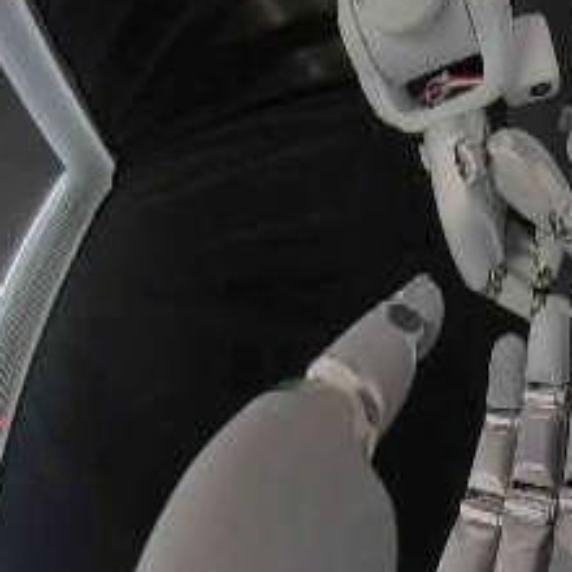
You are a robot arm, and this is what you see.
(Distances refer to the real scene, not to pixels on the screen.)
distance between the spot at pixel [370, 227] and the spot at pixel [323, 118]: 0.7 metres.
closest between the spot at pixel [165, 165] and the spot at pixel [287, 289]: The spot at pixel [287, 289].
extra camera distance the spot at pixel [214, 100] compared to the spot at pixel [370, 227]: 0.7 metres.
